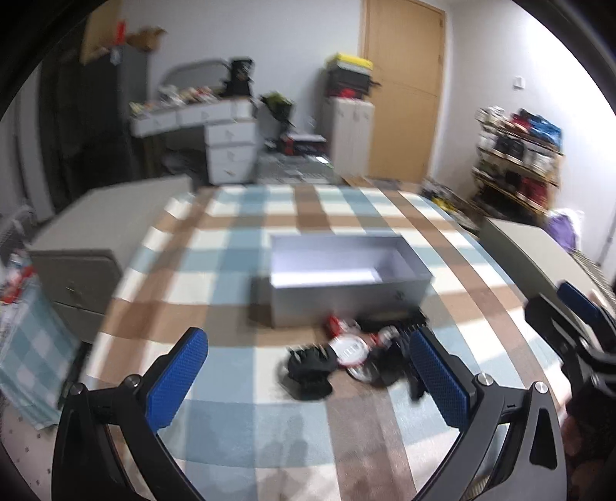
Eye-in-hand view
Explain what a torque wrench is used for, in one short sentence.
It tightens a bolt or nut to a chosen torque so that it is neither too loose nor too tight.
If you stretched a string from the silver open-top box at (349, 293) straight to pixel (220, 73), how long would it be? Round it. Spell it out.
two hundred six centimetres
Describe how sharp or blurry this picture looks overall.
The picture is rather soft and slightly blurry, with little fine detail in the objects and background.
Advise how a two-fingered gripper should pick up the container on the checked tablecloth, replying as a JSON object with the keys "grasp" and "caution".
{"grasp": "pinch one upright wall at the rim, with one finger inside and one outside", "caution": "lift slowly and keep it level, staying clear of the small items in front of it"}
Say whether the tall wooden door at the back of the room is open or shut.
Shut
